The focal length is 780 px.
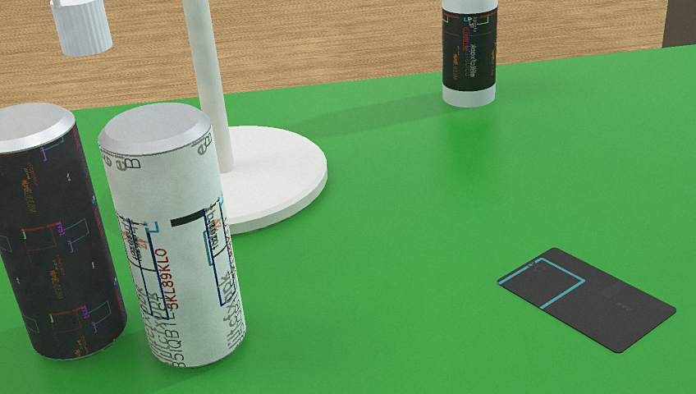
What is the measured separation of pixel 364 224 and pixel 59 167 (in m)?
0.217

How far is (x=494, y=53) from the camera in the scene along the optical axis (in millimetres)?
672

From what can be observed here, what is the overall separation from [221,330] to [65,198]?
4.05 inches

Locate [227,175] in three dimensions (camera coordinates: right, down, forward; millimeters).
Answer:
(-88, -16, 576)

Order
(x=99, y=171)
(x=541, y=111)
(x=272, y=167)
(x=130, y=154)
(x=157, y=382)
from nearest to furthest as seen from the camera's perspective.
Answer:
(x=130, y=154)
(x=157, y=382)
(x=272, y=167)
(x=99, y=171)
(x=541, y=111)

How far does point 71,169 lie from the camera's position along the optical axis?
15.09 inches

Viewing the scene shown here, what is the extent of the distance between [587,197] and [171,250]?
302mm

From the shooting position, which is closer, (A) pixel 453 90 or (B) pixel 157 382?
(B) pixel 157 382

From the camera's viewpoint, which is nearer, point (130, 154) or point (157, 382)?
point (130, 154)

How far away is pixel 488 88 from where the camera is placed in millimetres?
682

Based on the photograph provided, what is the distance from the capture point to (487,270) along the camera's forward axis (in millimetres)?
475

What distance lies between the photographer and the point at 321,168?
22.64 inches

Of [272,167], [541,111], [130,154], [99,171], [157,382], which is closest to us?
[130,154]

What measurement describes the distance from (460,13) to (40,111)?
1.217ft

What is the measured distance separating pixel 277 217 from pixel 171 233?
16.6 cm

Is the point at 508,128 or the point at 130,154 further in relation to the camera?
the point at 508,128

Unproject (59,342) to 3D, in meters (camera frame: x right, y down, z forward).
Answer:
(-0.154, 0.078, 0.417)

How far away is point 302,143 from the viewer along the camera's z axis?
614 millimetres

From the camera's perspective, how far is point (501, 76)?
0.741 m

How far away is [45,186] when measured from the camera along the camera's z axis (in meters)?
0.375

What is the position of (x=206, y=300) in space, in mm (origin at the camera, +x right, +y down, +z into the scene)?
(-71, 52, 395)

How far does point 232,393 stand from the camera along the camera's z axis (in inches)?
15.70

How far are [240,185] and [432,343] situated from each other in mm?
205
